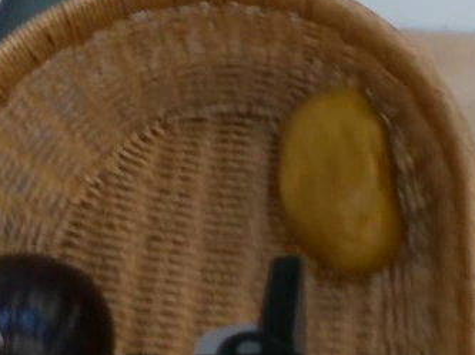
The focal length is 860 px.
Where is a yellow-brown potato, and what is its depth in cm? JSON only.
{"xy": [338, 198], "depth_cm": 39.5}
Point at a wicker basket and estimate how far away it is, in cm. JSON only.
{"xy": [107, 144], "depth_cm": 46.8}
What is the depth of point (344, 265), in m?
0.398
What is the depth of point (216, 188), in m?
0.457
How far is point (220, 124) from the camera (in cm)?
47.3
